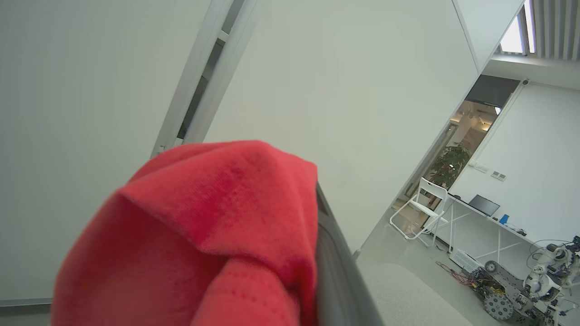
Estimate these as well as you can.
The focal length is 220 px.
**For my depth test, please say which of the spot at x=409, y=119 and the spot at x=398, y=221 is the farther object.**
It would be the spot at x=398, y=221.

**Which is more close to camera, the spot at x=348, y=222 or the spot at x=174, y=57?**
The spot at x=174, y=57, I think.

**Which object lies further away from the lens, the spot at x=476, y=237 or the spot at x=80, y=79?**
That's the spot at x=476, y=237.

